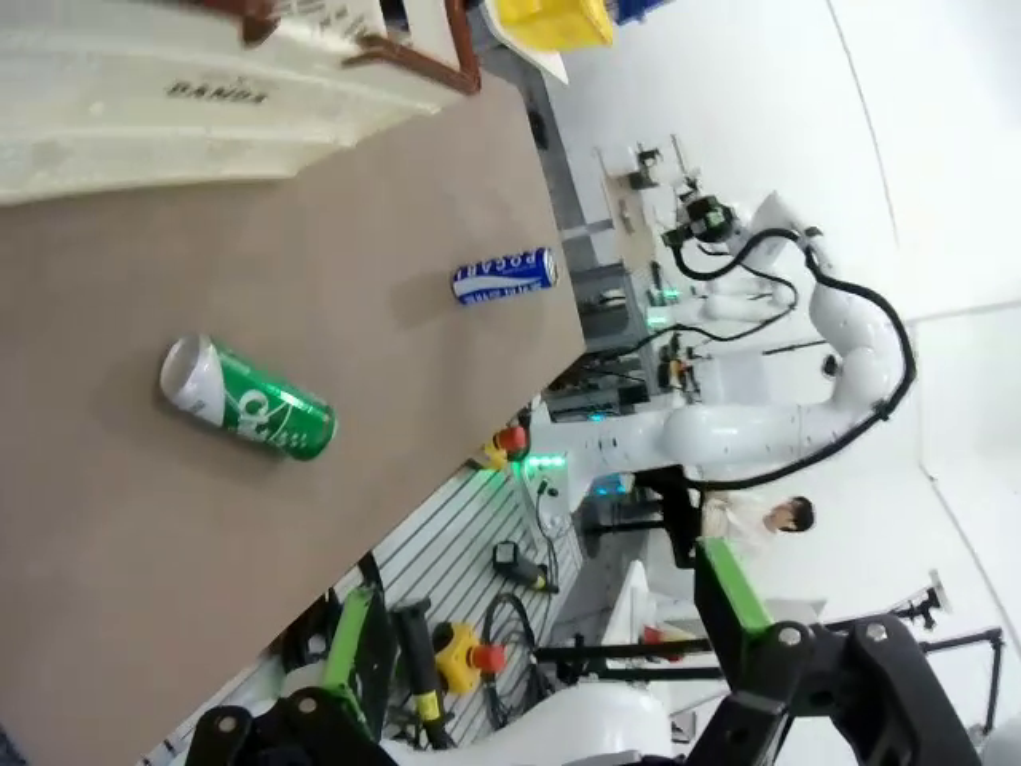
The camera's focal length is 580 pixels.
**Question:** With one ping from a sonar on the camera, would it pick up the echo off the blue can at pixel <504, 276> after the one off the green can at pixel <246, 401>?
**Answer:** Yes

**Question:** If the image were displayed upside down on a monitor, which of the green can at pixel <246, 401> or the blue can at pixel <504, 276> would a viewer see further down the screen?
**Answer:** The blue can

**Question:** If a line-scan sensor read this frame column by column starting from the left edge, which would it capture first, the blue can at pixel <504, 276> or the green can at pixel <246, 401>?
**Answer:** The green can

**Question:** From the point of view of a person staring straight into this camera, is the basket at pixel <192, 90> toward their left or right?
**Answer:** Right

**Question:** If the green can at pixel <246, 401> slides right in the image, does the sideways gap between it and the blue can at pixel <504, 276> get smaller?
**Answer:** Yes

